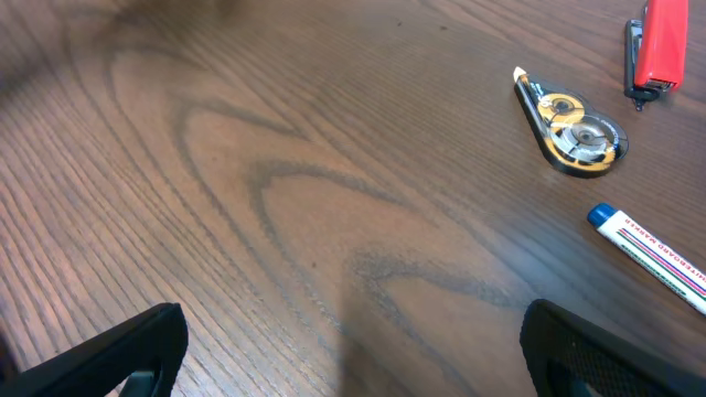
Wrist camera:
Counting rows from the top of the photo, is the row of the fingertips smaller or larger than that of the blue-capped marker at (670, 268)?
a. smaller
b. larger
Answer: b
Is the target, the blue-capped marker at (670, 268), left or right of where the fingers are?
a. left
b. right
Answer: b
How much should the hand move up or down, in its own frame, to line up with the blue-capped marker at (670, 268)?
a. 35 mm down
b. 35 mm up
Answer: a
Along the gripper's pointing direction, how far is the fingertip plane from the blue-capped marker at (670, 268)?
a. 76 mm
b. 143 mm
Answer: a
